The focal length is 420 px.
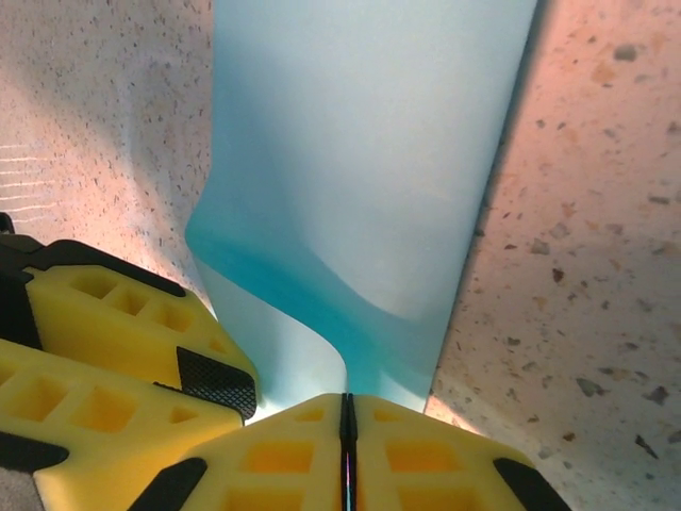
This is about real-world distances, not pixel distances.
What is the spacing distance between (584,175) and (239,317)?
0.354ft

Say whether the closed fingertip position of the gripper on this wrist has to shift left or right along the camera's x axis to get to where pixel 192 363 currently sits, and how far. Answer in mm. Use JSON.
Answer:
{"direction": "left", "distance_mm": 41}

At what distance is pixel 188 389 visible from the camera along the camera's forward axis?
112mm

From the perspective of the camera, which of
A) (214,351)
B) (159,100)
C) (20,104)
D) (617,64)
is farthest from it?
(20,104)

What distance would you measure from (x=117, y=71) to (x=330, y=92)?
12.5 centimetres

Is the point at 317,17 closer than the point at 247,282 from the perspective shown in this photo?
Yes

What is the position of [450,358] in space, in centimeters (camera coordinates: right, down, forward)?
(2.4, 2.2, 9.3)

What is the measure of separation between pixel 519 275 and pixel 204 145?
4.33 inches

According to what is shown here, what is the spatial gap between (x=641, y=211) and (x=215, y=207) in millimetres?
121

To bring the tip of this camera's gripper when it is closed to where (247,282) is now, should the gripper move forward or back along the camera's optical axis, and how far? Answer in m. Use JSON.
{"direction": "forward", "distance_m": 0.046}

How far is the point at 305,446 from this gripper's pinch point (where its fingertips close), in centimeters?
2.6

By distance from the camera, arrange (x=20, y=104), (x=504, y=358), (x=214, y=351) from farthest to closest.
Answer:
(x=20, y=104) → (x=214, y=351) → (x=504, y=358)

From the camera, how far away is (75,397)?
0.265ft

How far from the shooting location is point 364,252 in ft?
0.34

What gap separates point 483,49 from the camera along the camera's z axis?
0.239 feet

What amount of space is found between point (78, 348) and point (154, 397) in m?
0.04

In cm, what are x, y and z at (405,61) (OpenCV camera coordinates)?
(1.3, -4.0, 8.3)

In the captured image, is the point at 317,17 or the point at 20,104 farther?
the point at 20,104

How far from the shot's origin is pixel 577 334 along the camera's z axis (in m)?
0.07

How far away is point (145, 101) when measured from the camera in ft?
0.53

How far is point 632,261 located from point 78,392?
10.3 centimetres

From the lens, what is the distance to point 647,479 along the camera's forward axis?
0.234 feet

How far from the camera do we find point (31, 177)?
31.7 cm

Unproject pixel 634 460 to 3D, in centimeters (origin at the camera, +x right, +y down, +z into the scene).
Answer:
(5.1, 3.5, 7.2)

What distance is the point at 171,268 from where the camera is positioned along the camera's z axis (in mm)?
182

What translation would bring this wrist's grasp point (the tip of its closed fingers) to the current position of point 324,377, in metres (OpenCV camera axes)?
(-0.006, -0.002, 0.023)

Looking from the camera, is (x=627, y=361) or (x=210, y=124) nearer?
(x=627, y=361)
